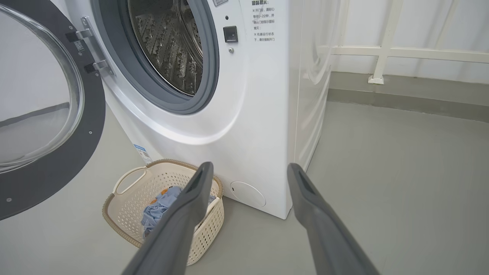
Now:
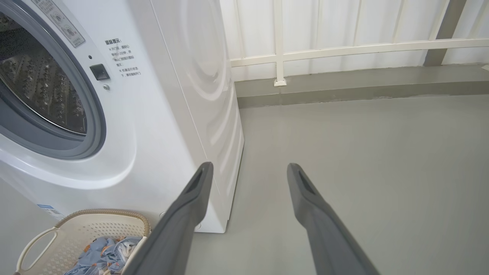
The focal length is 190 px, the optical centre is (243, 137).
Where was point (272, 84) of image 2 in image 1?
[366, 80]
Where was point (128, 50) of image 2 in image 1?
[271, 13]
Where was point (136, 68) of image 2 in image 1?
[273, 33]
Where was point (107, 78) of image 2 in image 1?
[236, 41]
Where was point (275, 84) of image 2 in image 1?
[369, 80]
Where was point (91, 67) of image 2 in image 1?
[224, 28]
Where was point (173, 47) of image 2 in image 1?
[306, 18]
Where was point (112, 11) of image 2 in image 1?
out of view
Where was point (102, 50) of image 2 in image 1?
[245, 11]
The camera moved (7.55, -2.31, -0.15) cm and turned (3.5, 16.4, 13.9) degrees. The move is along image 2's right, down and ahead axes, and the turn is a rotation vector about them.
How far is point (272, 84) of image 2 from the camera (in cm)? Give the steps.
Match in image 1: (366, 80)
Lens distortion: small
Corrected for the turn = (366, 80) rotated by (-3.5, -16.4, -13.9) degrees = (285, 80)
Shift in x = 285 - 272 = 13 px
Pixels from centre = 285 - 243 = 42 px
Depth = (focal length * move right - pixels from centre * move ahead) / shift = (190 * 7.55 - 42 * (-0.15)) / 13 = (1434.5 - (-6.3)) / 13 = 1440.8 / 13 = 110.8 cm
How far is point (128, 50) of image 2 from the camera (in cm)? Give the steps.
Match in image 1: (271, 13)
Lens distortion: small
Corrected for the turn = (271, 13) rotated by (-3.5, -16.4, -13.9) degrees = (188, 30)
Shift in x = 188 - 128 = 60 px
Pixels from centre = 188 - 243 = -55 px
Depth = (focal length * move right - pixels from centre * move ahead) / shift = (190 * 7.55 - (-55) * (-0.15)) / 60 = (1434.5 - 8.25) / 60 = 1426.25 / 60 = 23.8 cm
